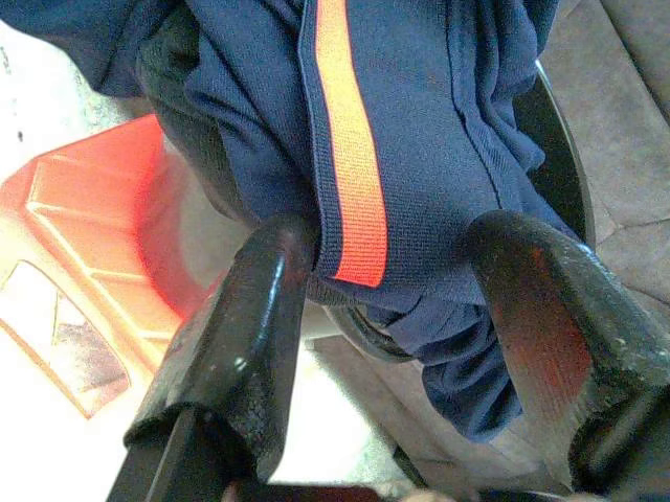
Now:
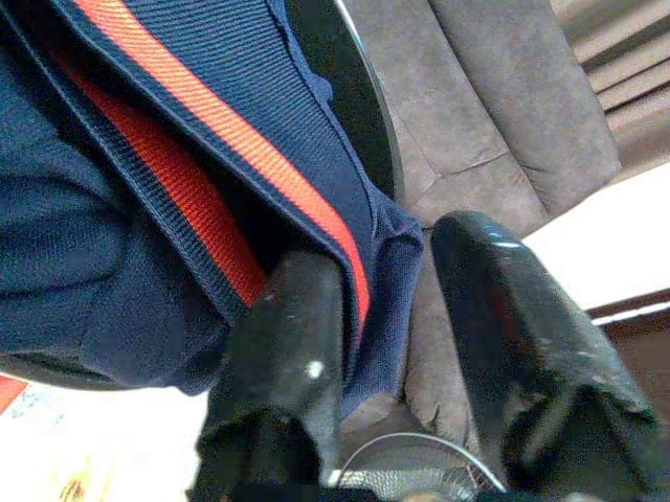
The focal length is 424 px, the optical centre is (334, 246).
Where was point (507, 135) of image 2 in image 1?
out of view
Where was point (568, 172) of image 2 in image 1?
out of view
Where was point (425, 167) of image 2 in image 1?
[604, 216]
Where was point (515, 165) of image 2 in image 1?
out of view
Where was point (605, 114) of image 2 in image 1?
out of view
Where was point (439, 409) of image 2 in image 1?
hidden
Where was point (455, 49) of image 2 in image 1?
[654, 93]
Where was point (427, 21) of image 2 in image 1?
[621, 66]
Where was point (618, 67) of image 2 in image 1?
out of view
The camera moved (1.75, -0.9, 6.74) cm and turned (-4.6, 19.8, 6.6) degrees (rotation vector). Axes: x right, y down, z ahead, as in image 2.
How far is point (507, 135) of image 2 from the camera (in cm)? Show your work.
Same point in image 1: out of view, so can't triangulate
Depth ≈ 96.3 cm
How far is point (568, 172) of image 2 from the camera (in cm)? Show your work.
Same point in image 1: out of view, so can't triangulate
Depth ≈ 99.8 cm
